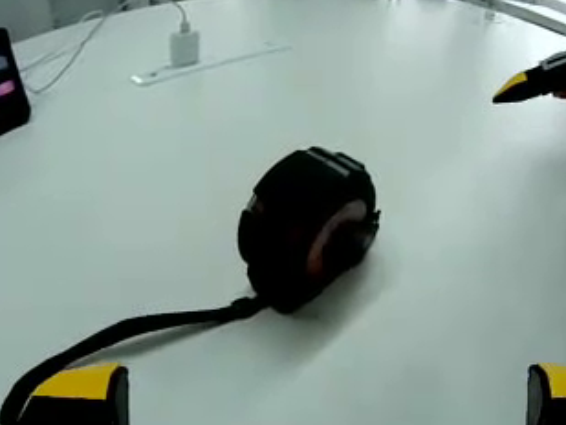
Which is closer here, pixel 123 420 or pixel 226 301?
pixel 123 420

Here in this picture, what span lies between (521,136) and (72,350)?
0.530 meters

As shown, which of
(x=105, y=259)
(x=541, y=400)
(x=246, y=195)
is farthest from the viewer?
(x=246, y=195)

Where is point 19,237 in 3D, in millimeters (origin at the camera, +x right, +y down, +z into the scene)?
(-222, 23, 268)

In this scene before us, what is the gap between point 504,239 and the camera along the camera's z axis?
28.3 cm

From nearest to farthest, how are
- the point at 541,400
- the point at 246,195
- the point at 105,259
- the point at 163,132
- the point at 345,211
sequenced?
the point at 541,400 < the point at 345,211 < the point at 105,259 < the point at 246,195 < the point at 163,132

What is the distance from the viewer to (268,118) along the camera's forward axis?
430 millimetres

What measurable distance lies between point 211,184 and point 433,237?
0.189 metres

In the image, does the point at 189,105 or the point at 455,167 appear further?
the point at 189,105

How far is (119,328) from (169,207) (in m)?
0.128

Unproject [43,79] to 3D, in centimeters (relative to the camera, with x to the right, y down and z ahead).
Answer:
(-41.9, -21.4, 54.2)

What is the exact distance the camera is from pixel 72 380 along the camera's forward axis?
87 mm

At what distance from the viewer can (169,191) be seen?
0.320m

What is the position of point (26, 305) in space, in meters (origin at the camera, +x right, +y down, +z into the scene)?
(-0.180, 0.065, 0.220)

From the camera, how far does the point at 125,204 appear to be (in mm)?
306

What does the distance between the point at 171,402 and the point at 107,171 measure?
0.233m

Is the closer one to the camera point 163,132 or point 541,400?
point 541,400

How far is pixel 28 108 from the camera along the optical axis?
417 mm

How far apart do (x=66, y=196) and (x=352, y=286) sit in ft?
0.836

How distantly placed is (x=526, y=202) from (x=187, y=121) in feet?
1.205

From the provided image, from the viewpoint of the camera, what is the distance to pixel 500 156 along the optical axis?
38.9 centimetres

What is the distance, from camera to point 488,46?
2.733ft

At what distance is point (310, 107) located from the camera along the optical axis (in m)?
0.456
